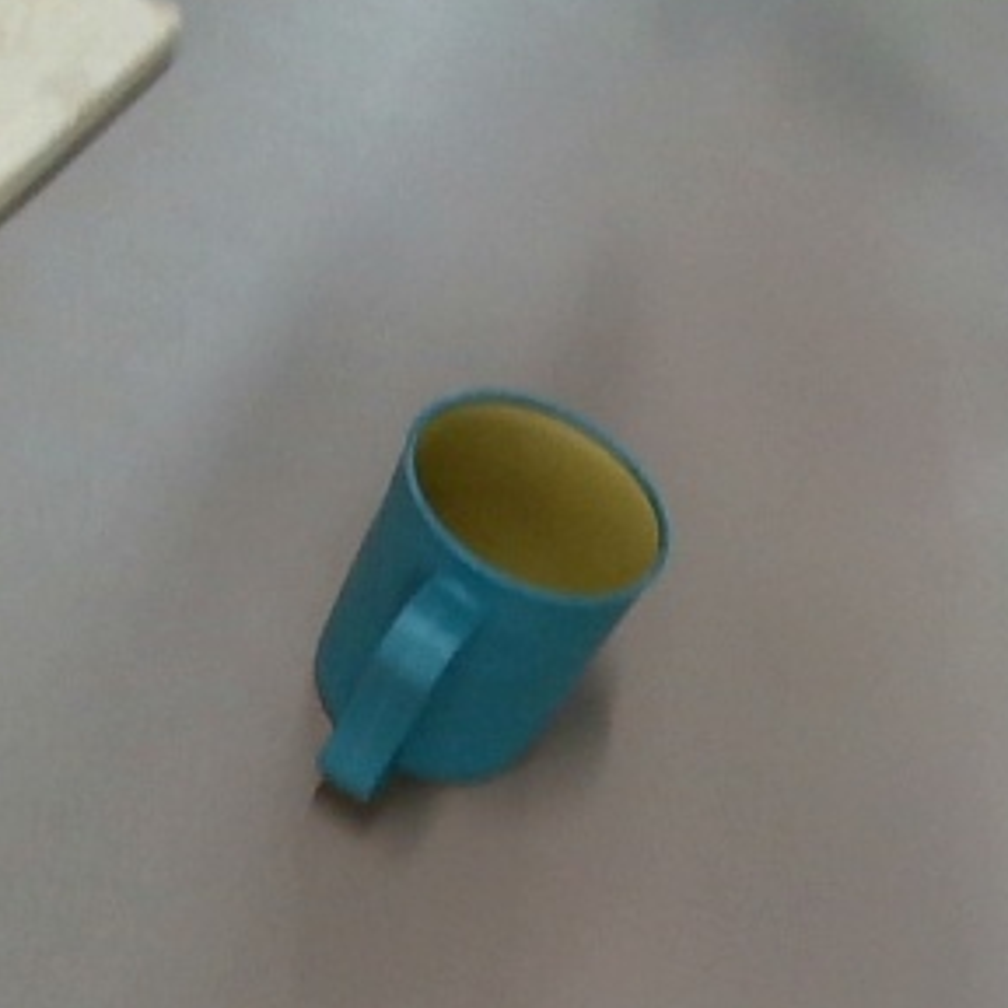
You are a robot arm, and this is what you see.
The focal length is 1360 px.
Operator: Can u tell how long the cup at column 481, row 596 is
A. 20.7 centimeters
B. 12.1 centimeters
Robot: B
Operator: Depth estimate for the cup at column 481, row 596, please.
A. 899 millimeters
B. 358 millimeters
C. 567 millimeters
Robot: B
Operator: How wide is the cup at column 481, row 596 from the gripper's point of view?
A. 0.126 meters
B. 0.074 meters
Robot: B
